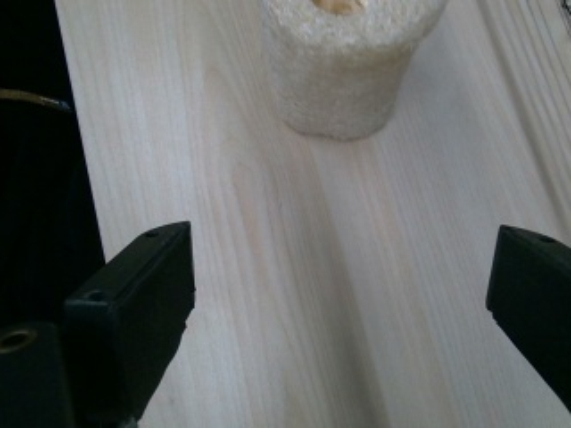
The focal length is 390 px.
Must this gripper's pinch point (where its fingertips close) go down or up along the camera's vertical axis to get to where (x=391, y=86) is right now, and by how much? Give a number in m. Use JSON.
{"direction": "up", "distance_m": 0.055}

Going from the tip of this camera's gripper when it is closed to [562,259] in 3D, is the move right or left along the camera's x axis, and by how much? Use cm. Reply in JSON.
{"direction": "right", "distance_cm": 4.1}

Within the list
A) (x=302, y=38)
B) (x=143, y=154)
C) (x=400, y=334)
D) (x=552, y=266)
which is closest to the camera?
(x=552, y=266)

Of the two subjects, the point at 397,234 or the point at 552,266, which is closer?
the point at 552,266

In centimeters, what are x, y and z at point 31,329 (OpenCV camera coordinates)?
(-4.1, 1.9, 6.4)

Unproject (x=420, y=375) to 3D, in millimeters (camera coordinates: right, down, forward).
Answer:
(58, 70, 165)

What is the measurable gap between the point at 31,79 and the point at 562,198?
37.9 cm

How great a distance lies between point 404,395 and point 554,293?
0.361 feet

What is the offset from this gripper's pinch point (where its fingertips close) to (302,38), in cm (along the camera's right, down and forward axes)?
(-0.9, -5.7, 0.0)

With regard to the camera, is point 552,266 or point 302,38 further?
point 302,38

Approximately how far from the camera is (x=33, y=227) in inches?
11.01

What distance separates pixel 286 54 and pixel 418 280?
4.35 inches

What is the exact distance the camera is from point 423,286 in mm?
170

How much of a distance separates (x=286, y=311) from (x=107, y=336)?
0.379 ft

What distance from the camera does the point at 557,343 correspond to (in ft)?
0.24

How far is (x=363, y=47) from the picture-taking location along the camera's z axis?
0.367ft

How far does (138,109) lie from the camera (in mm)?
193

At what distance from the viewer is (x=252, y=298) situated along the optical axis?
17.5 cm

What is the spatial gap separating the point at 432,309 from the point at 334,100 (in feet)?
0.33

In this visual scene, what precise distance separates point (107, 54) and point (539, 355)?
0.22 metres

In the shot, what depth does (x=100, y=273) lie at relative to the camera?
7.4 cm

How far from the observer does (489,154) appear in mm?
176

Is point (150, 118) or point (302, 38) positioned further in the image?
point (150, 118)

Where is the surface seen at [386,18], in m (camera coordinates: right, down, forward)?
(0.029, -0.057, 0.110)

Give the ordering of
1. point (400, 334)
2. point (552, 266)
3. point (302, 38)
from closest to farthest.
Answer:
point (552, 266) < point (302, 38) < point (400, 334)

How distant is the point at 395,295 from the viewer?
0.17m

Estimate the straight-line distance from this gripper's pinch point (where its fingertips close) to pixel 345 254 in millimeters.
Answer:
66
